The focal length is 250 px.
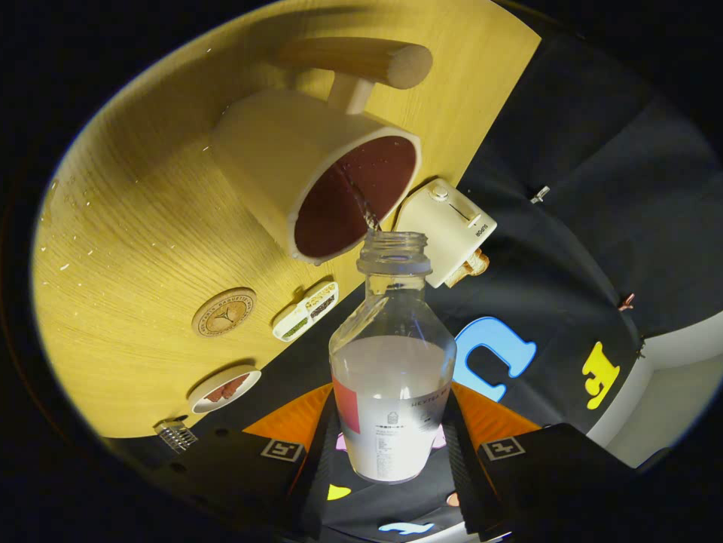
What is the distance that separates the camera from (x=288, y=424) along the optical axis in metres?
0.09

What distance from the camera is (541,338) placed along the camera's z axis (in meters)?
0.71

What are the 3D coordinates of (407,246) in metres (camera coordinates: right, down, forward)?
(0.017, -0.011, 0.094)

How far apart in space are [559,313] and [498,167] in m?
0.77

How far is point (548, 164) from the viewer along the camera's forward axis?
0.68m

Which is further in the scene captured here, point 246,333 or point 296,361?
point 296,361

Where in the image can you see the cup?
[328,181]

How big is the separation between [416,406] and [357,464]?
3.22 inches

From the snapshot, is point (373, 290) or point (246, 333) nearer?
point (373, 290)

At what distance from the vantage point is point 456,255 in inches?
16.26

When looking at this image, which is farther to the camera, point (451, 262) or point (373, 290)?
point (451, 262)

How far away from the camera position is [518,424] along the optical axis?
0.07 m

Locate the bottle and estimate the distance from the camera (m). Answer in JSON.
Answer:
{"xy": [392, 362], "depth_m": 0.088}

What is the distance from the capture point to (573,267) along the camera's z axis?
31.97 inches

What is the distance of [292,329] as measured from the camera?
1.386ft

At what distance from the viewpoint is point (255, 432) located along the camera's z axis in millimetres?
75

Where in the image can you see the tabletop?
(132,249)

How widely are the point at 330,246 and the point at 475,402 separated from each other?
117 mm

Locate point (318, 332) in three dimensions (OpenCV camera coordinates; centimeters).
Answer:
(-13.4, 20.9, 71.6)

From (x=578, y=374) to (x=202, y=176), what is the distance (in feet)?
4.19
